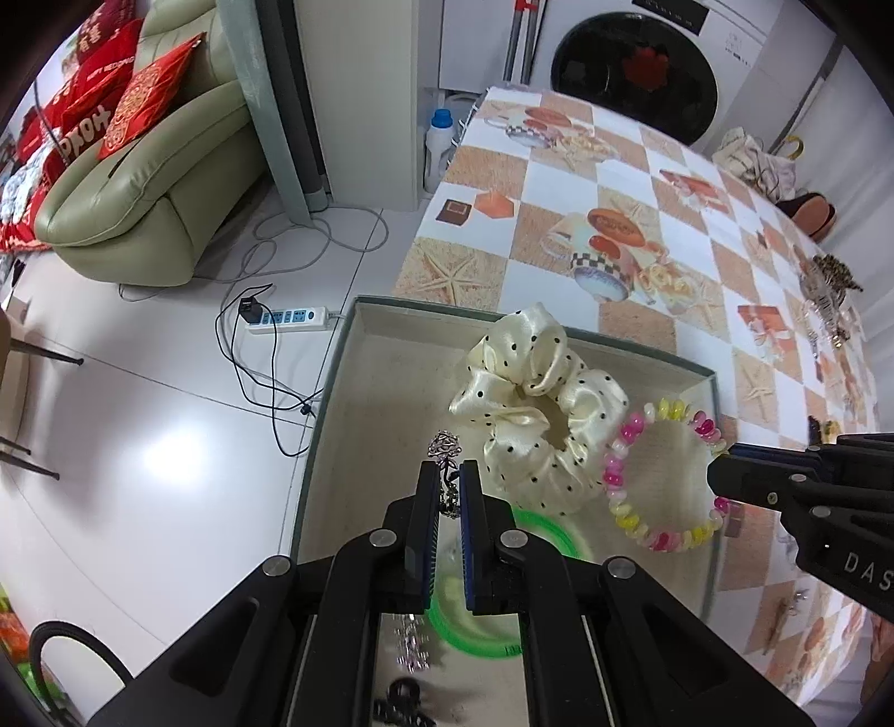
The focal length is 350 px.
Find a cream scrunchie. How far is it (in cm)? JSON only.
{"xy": [523, 359], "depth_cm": 14.3}
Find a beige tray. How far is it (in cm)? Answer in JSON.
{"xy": [392, 385], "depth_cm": 18.0}
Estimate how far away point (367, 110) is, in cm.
62.2
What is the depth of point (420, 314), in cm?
16.5
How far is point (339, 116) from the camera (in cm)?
63.6
